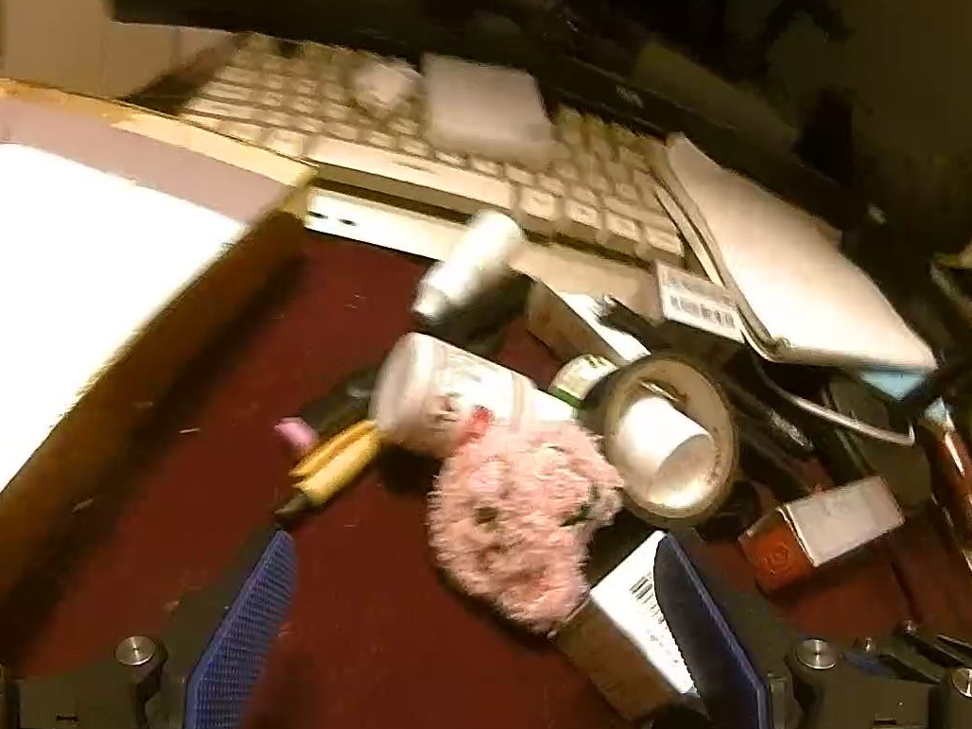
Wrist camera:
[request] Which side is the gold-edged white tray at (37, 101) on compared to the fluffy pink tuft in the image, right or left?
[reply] Left.
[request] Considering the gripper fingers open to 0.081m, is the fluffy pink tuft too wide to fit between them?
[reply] No.
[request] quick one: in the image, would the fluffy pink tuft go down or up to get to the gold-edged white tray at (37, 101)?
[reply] Up.
